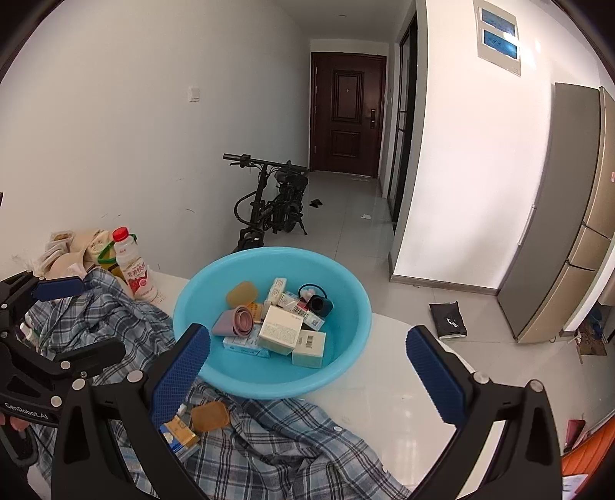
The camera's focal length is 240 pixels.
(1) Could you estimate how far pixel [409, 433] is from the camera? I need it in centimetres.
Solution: 27
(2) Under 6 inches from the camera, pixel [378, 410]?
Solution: No.
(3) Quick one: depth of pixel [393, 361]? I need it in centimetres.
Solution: 38
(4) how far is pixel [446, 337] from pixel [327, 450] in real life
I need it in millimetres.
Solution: 1306
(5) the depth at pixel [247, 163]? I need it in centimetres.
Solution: 119
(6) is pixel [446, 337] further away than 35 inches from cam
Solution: Yes.
